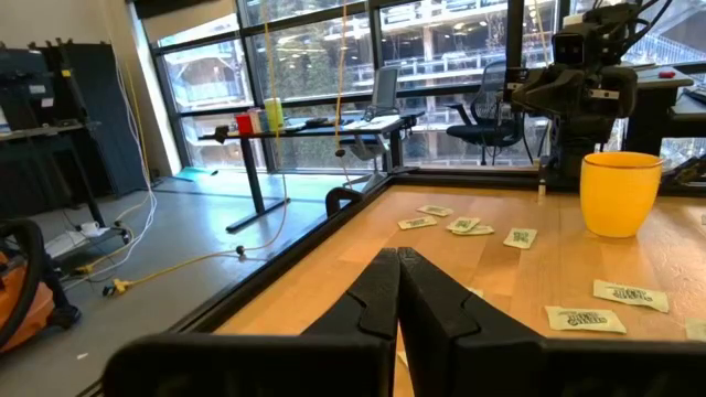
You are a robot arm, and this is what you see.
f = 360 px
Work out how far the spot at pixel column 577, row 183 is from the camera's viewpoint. 64.9 centimeters.
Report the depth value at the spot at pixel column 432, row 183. 79.4 centimeters.
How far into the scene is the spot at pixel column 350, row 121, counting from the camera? 238.6 centimeters.
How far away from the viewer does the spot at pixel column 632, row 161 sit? 49.7 centimeters.
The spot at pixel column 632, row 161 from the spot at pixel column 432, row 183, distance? 36.9 centimeters.
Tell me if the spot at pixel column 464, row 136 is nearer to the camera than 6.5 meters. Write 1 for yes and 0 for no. 1
